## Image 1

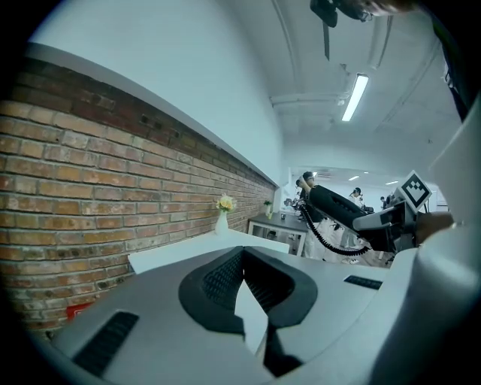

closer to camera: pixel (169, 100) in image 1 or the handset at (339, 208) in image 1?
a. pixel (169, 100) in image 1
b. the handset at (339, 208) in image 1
b

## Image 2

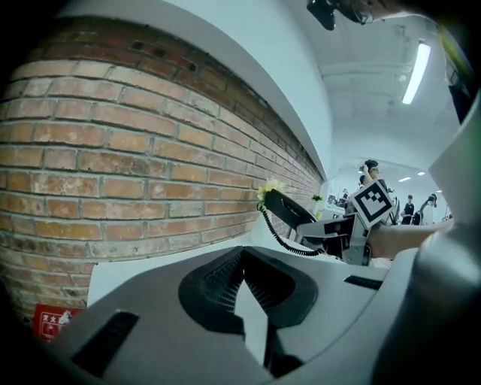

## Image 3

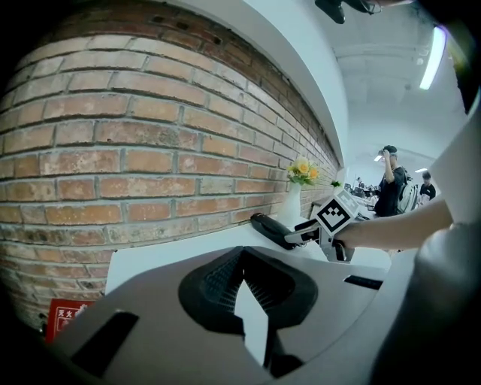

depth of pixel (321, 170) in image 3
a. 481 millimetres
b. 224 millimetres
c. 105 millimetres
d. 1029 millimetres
d

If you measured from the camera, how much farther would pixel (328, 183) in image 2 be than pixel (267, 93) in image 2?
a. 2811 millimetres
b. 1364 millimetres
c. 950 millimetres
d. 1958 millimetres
d

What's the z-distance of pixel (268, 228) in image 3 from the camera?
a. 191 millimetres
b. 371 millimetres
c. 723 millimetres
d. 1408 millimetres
b

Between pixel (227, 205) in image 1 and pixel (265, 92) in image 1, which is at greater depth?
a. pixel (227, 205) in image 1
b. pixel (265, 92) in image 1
b

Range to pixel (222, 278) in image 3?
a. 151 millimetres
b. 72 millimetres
b

